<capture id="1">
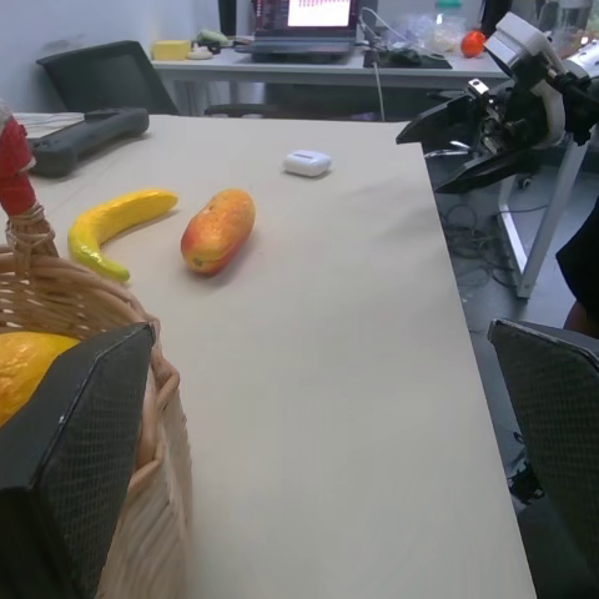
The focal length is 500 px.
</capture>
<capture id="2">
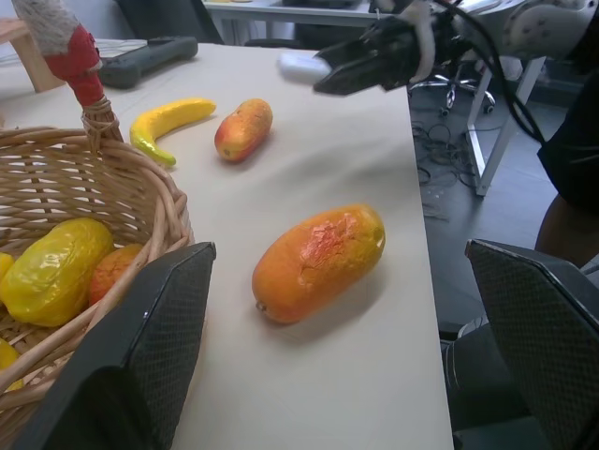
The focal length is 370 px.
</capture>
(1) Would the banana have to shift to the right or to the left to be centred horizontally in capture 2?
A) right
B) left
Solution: A)
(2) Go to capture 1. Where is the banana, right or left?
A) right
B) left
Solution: B)
